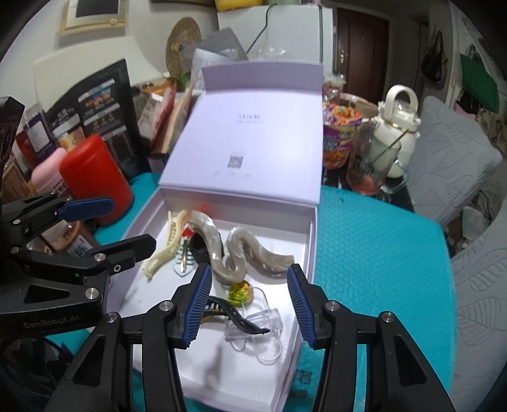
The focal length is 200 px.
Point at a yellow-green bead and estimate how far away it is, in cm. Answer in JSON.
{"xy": [241, 292], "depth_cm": 19.0}
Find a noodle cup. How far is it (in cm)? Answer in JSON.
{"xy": [339, 139], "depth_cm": 30.4}
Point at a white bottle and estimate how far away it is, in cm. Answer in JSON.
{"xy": [396, 133], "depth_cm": 25.3}
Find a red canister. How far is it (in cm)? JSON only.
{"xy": [95, 177], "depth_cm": 24.1}
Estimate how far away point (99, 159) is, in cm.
23.9
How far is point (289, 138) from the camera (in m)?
0.248
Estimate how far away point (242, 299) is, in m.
0.188
